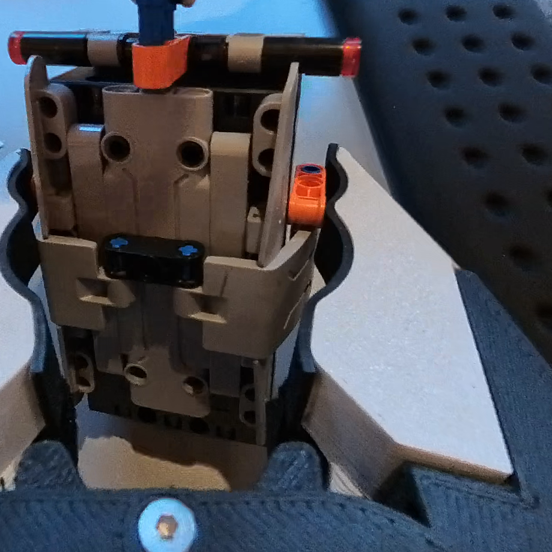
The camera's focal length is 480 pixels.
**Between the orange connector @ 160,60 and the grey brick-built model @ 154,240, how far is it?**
Roughly 3.9 centimetres in a straight line.

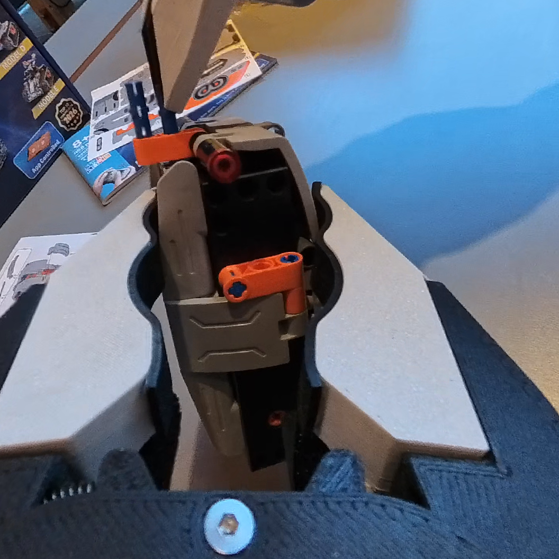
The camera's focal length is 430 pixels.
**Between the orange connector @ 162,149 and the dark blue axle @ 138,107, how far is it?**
Roughly 1.6 centimetres in a straight line.

